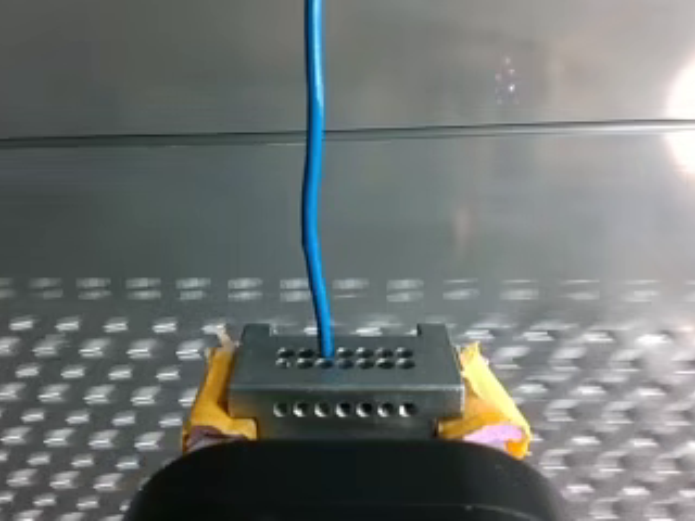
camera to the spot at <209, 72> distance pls About 0.226 m
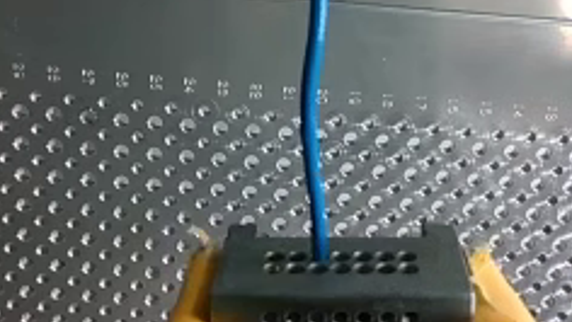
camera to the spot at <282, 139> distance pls About 0.448 m
